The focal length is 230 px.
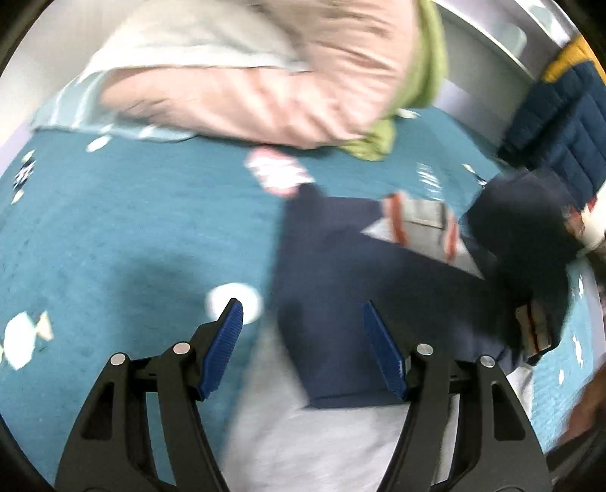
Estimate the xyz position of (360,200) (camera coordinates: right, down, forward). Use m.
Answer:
(0.072, -0.057, 0.281)

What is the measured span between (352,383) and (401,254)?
0.154 m

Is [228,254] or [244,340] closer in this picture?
[244,340]

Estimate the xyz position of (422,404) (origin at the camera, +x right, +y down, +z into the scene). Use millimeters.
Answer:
(34, 45, 48)

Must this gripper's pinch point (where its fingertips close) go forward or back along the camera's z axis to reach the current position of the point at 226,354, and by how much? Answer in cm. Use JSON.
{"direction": "back", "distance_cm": 4.5}

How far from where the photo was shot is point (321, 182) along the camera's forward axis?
11.41 inches

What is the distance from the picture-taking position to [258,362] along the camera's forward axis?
0.552 feet

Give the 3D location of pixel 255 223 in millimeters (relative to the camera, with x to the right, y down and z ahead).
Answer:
(-49, -23, 236)

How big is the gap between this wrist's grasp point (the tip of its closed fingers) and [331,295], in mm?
88

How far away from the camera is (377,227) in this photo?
265mm

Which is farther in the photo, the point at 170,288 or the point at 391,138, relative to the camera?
the point at 391,138

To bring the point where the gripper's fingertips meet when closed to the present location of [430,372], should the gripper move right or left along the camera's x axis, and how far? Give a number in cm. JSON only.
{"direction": "right", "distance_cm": 4.2}

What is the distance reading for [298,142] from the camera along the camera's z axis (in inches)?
10.67

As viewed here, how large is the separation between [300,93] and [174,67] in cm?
17.7

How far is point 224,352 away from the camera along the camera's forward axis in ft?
0.278

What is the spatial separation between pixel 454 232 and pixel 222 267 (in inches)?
12.08

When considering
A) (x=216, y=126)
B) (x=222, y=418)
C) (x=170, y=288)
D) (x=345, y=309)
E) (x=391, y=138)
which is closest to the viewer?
(x=222, y=418)

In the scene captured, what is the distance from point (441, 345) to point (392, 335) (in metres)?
0.181

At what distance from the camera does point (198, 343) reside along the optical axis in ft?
0.253

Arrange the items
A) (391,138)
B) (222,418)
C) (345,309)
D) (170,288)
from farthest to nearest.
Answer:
1. (391,138)
2. (345,309)
3. (170,288)
4. (222,418)

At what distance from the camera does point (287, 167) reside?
0.290m

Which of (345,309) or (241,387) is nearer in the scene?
(241,387)

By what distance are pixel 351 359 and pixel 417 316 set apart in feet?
0.294

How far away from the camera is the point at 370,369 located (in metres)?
0.181

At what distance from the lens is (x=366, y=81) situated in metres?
0.210

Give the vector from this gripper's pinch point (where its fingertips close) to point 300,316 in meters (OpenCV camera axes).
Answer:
(-0.002, 0.027, 0.066)

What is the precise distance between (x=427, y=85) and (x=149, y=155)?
19.36 inches
